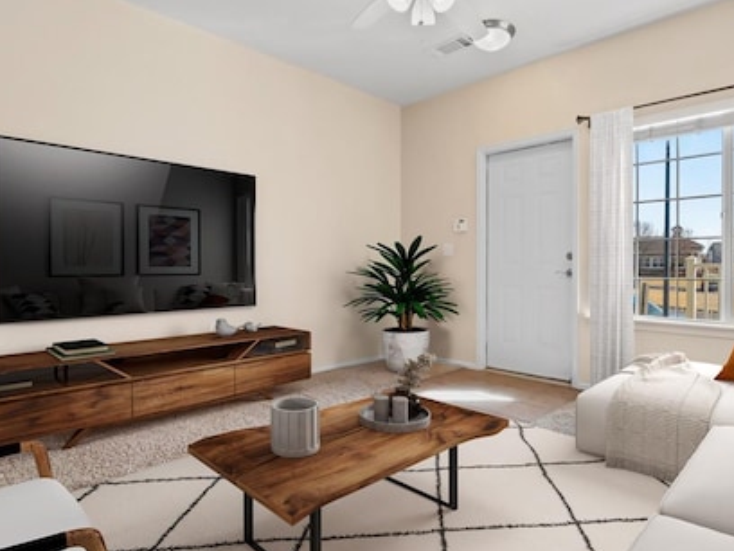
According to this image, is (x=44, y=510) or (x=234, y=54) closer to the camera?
(x=44, y=510)

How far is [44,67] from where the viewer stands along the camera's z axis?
3269 millimetres

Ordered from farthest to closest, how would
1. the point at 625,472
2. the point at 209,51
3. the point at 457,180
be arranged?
the point at 457,180 > the point at 209,51 > the point at 625,472

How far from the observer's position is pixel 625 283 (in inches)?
131

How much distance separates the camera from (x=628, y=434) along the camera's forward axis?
221 centimetres

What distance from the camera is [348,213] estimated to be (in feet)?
15.9

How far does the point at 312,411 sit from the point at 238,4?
295 centimetres

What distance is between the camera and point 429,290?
4605 mm

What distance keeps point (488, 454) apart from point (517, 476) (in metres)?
0.27

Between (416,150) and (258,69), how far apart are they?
5.74 ft

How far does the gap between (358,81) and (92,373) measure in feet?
10.6

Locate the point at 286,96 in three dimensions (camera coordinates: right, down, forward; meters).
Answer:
(-0.65, -1.57, 4.35)

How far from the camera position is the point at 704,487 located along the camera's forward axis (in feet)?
3.99

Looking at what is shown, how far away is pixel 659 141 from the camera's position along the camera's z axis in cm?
340

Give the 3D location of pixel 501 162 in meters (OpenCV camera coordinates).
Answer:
(1.30, -1.07, 4.39)

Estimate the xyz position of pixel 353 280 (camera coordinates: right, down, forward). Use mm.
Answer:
(-85, 37, 4886)

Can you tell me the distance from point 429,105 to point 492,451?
11.9 ft

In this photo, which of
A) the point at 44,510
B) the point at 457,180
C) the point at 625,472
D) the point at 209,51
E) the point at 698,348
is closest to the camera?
the point at 44,510

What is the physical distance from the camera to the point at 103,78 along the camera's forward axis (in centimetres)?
347

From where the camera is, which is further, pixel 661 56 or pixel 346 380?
pixel 346 380

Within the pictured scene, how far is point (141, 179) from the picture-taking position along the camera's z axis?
142 inches

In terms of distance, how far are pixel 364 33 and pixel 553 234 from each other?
225 centimetres

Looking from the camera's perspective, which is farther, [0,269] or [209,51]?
[209,51]
